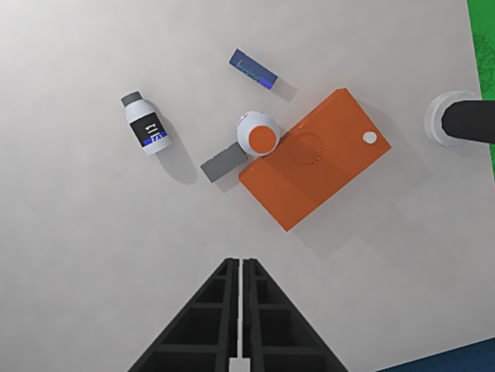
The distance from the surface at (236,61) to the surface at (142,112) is 16.1 cm.
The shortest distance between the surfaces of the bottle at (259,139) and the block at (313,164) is 1.7 cm.
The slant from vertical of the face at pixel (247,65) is 89 deg.
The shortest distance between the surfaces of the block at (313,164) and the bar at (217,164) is 1.1 cm.
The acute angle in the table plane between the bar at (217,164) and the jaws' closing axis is 34 deg.
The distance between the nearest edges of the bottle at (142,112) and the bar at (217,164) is 5.9 cm.
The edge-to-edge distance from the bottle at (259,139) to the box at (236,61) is 3.8 cm.
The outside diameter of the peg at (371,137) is 1.7 cm.
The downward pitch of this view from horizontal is 74 deg.
